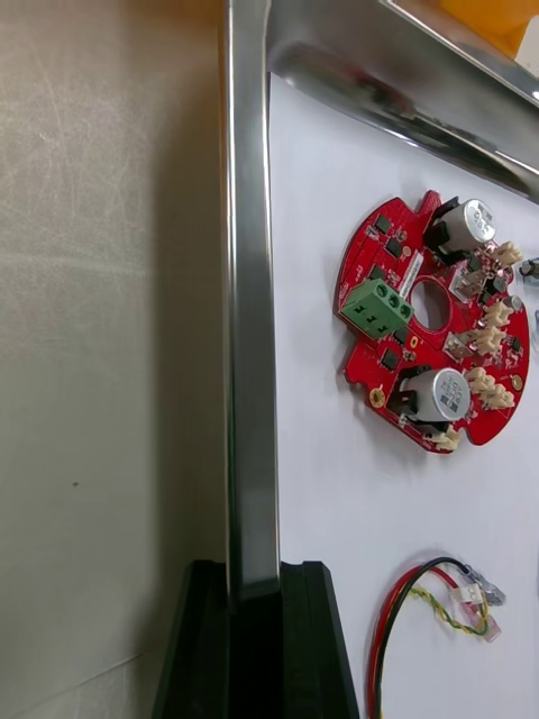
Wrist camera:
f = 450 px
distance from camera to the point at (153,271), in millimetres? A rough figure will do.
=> 115 millimeters.
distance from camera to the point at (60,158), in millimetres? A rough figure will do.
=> 105 millimeters.
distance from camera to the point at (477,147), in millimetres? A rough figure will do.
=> 189 millimeters.
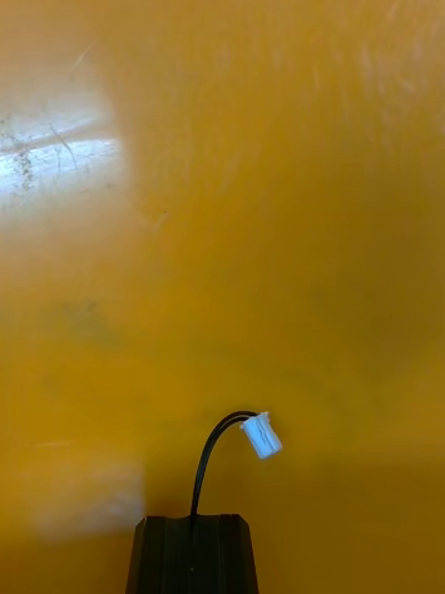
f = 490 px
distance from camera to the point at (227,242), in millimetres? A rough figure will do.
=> 98 millimeters.
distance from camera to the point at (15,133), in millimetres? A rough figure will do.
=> 91 millimeters.
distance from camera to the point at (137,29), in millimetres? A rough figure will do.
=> 89 millimeters.
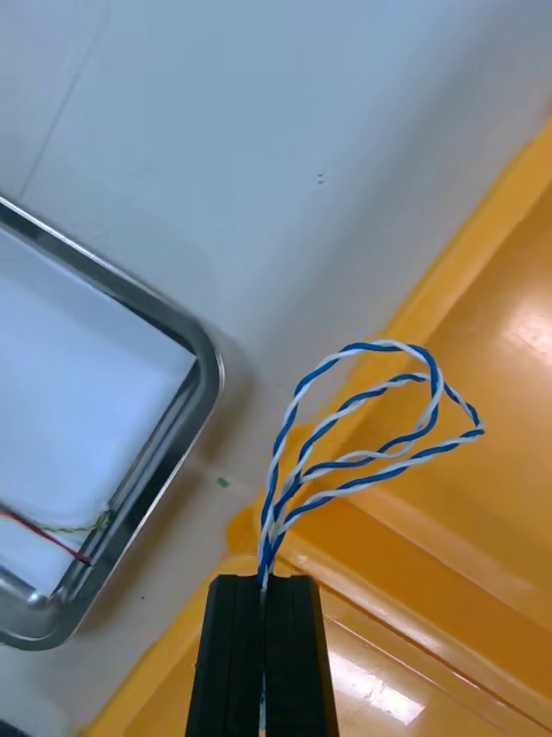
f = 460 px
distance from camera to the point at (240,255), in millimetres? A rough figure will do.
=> 258 millimeters.
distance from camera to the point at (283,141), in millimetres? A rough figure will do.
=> 240 millimeters.
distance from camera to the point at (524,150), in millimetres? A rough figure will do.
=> 231 millimeters.
